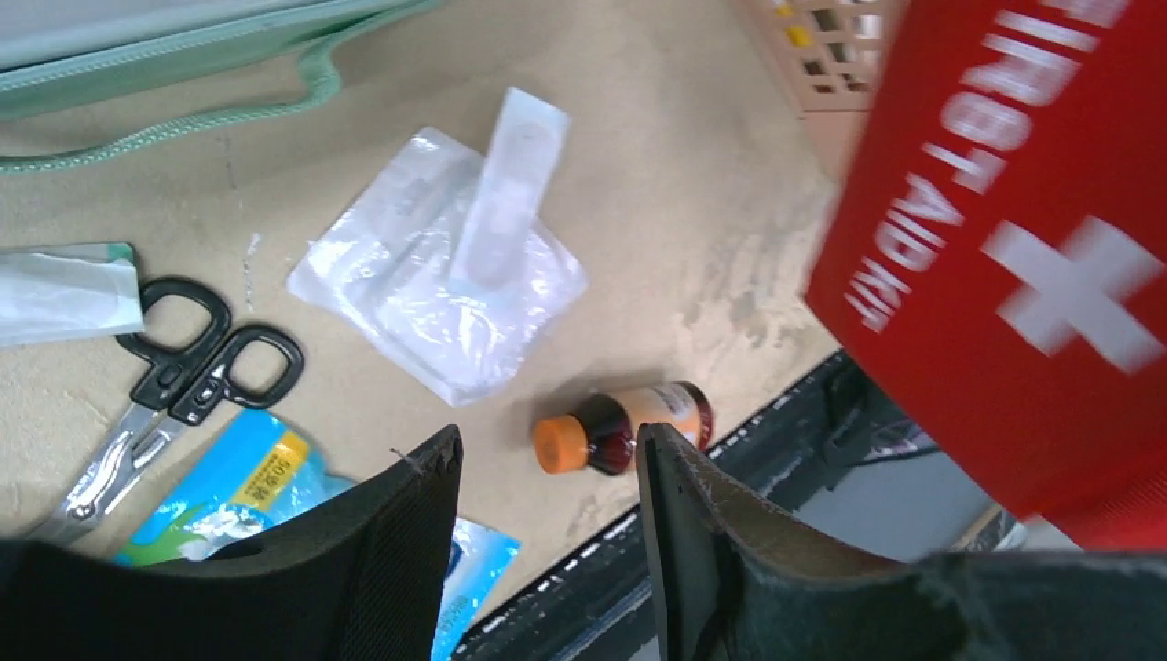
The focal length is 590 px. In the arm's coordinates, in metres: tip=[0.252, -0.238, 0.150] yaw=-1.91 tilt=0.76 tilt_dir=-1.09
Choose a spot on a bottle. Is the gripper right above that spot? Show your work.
Bottle: at (585, 439)
Going straight down, the gripper lands at: (405, 318)
Gap right in the picture ≈ 0.079 m
Gap up in the picture ≈ -0.072 m
Picture right, in the arm's axes = (cos(yaw), sin(yaw)) = (cos(-1.91), sin(-1.91)) = (-0.333, -0.943)
Picture up, in the arm's axes = (-sin(yaw), cos(yaw)) = (0.943, -0.333)
Move = gap right × picture right + gap up × picture up = 0.079 × (-0.333, -0.943) + (-0.072) × (0.943, -0.333) = (-0.094, -0.051) m
New position = tip + move = (0.252, -0.238) + (-0.094, -0.051) = (0.158, -0.289) m
Length of the move = √((-0.094)² + (-0.051)²) = 0.107 m
Lined up (within 0.02 m)? 0.107 ≥ 0.02, so no
